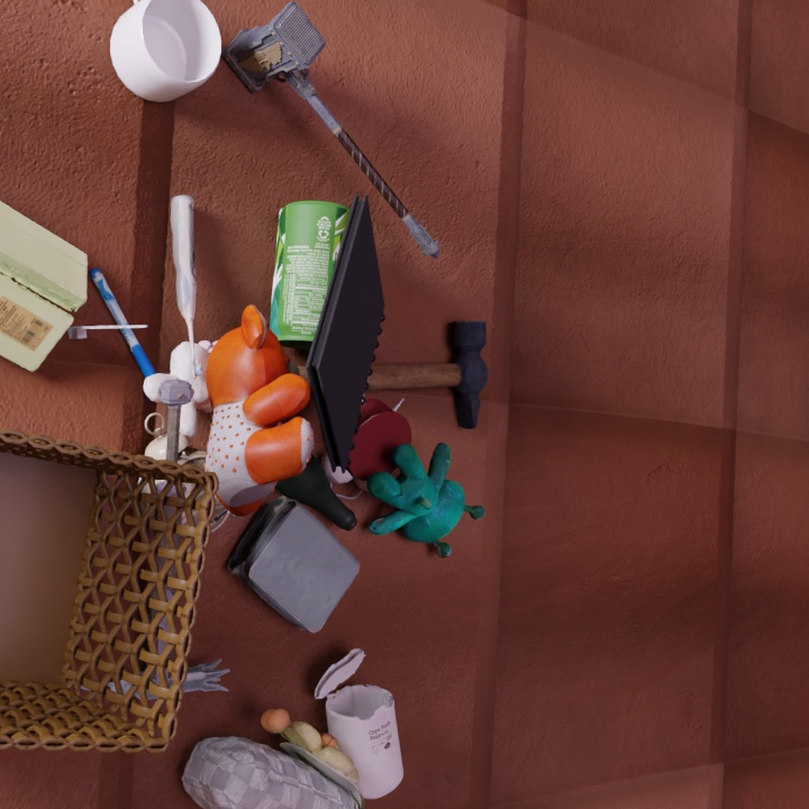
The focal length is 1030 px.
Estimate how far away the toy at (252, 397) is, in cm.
95.5
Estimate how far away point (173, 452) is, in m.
0.95
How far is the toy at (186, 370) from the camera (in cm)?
102.2
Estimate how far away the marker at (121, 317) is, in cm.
99.8
